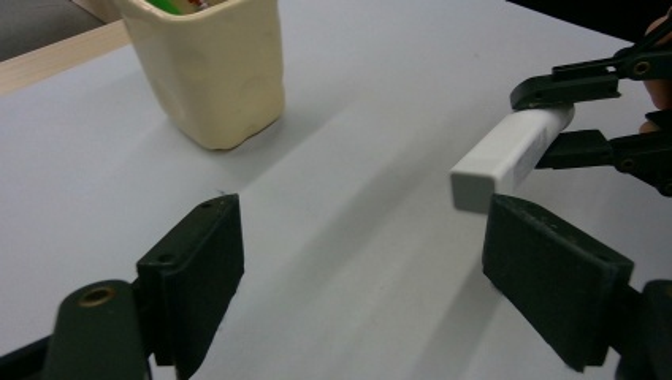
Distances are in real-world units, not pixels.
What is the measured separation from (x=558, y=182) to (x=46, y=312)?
1.198 ft

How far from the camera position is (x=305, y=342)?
0.20 meters

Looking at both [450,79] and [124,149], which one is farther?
[450,79]

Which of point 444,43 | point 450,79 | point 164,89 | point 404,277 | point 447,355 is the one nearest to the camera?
point 447,355

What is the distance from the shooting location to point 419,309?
210 mm

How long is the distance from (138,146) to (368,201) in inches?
7.49

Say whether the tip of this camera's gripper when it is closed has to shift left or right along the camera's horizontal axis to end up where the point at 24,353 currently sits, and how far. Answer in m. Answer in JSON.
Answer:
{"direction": "left", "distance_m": 0.063}

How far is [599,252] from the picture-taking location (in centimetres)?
6.7

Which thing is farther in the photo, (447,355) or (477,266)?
(477,266)

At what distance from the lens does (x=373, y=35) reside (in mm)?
400

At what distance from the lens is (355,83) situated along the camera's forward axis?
34.4 cm

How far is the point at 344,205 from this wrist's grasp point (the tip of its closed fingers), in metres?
0.14

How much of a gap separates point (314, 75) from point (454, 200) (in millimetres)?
253

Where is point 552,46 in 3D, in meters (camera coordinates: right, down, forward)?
(0.257, -0.171, 0.404)

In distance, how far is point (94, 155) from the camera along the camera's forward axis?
0.881ft

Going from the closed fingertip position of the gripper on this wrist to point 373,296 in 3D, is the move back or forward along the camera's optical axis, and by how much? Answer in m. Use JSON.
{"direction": "forward", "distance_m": 0.099}

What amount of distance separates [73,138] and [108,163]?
0.05 m

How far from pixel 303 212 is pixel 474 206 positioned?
13.9cm

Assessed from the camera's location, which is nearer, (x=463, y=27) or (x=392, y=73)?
(x=392, y=73)

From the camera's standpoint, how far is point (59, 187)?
0.817 ft

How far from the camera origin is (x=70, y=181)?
25.3cm

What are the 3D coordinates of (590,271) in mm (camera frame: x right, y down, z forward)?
(49, 16, 65)

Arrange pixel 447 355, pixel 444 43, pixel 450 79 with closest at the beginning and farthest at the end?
pixel 447 355
pixel 450 79
pixel 444 43

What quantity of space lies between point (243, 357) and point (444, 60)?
0.34 metres

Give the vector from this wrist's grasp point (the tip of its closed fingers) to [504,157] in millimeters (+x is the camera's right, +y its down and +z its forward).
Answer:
(55, -20, 18)

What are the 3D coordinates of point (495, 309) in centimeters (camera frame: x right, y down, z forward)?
(9.9, 7.4, 21.2)

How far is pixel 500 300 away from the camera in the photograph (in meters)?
0.22
